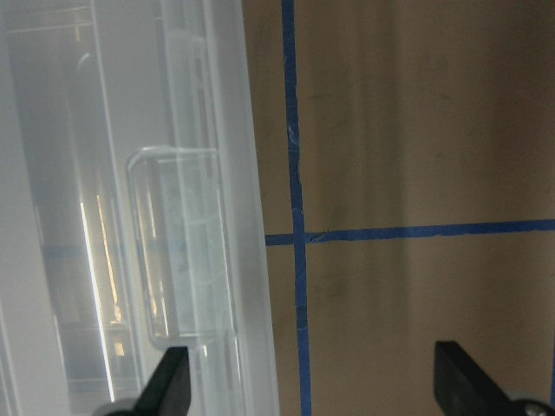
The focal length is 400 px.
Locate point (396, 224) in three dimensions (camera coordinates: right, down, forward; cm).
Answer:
(10.3, 1.5, 35.5)

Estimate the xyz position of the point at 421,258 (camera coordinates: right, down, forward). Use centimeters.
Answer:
(12.6, 4.5, 36.0)

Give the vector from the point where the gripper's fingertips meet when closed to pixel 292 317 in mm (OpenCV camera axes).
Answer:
(0, 42, 207)

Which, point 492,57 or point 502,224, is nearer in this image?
point 492,57

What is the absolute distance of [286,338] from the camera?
37.0 cm

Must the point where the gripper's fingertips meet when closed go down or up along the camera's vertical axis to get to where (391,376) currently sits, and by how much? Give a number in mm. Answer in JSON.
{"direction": "down", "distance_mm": 100}

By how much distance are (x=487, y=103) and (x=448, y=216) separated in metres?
0.100

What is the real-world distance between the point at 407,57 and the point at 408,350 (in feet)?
0.853

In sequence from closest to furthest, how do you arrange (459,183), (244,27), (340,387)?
(244,27) < (459,183) < (340,387)

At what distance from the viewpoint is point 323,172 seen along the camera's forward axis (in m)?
0.347

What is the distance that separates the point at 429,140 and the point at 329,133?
86 mm

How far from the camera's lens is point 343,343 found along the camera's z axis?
371 millimetres

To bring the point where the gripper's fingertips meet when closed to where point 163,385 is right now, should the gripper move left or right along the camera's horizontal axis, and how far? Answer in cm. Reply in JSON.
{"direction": "left", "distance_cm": 4.6}

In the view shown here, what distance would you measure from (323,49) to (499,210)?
20.6 cm

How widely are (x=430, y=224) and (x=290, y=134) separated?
14.5 centimetres

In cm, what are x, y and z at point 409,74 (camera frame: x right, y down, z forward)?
(10.8, -11.2, 33.5)

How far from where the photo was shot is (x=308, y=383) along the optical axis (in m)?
0.377

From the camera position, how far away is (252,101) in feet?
1.108

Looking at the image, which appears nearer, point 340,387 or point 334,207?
point 334,207

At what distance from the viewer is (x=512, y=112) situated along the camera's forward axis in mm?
341

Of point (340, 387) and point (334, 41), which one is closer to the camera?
point (334, 41)

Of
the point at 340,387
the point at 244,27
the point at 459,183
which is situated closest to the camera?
the point at 244,27

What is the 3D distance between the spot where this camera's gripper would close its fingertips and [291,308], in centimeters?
20.8

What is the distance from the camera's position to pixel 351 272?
1.185 ft

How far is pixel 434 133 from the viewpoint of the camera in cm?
34.3

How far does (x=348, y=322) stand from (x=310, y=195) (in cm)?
12.3
